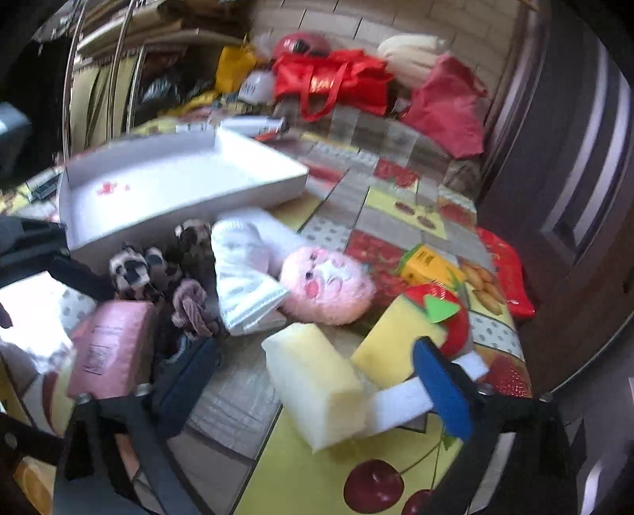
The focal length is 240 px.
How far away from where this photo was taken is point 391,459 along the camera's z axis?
0.12m

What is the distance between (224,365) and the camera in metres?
0.14

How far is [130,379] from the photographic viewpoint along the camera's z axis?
0.09 metres

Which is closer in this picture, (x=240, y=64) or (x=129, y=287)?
(x=129, y=287)

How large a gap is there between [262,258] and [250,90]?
943 mm

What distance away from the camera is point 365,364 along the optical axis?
15.7 cm

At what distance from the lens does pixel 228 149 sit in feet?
1.27

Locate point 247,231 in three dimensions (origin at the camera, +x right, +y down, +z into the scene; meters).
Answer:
(-0.051, -0.028, 0.180)

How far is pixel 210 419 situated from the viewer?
0.11 meters

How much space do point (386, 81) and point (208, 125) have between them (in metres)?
0.57

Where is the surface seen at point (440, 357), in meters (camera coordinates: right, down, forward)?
(0.055, 0.039, 0.091)

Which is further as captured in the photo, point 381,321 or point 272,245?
point 272,245

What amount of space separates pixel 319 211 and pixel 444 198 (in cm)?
36.1

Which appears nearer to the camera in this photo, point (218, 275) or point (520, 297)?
point (218, 275)

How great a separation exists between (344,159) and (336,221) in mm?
287

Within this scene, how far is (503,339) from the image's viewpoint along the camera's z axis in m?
0.21

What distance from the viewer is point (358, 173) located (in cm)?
48.6

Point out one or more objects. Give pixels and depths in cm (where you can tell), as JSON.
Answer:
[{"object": "empty white box", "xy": [183, 186], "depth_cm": 27.9}, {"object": "white foam strip", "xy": [401, 400]}, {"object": "pale yellow sponge", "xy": [317, 390], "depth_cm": 9.2}]
